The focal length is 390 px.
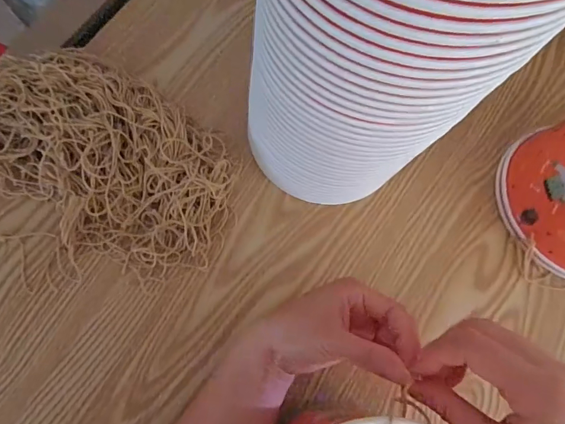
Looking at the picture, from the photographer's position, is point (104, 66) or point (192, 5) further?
point (192, 5)

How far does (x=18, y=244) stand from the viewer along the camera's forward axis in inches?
13.67

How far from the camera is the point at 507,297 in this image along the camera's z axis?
0.388 m

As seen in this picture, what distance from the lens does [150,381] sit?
33.6 cm

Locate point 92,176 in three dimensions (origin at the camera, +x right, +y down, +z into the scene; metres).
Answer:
(-0.172, -0.032, 0.336)

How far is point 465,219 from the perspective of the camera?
0.402 metres

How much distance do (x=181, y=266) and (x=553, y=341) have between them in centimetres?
35.0

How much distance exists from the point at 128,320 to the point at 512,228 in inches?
14.78

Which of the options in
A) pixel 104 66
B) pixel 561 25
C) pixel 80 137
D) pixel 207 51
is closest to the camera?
pixel 561 25

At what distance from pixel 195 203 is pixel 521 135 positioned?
1.140 feet

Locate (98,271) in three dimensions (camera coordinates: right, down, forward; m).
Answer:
(-0.171, 0.055, 0.350)

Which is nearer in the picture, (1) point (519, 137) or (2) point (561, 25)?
(2) point (561, 25)

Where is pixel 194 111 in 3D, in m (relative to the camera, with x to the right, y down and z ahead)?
(-0.092, -0.105, 0.395)

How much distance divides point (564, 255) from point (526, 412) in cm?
22.5

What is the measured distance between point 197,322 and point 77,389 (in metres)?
0.116

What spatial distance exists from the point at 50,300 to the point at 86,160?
0.132m

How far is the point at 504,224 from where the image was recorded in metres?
0.404

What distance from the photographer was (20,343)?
0.332 meters

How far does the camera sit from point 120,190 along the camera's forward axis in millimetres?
346

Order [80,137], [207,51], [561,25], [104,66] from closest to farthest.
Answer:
[561,25] < [80,137] < [104,66] < [207,51]

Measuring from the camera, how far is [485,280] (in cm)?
39.1

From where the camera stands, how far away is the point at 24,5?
0.637 m

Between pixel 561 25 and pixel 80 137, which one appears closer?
pixel 561 25
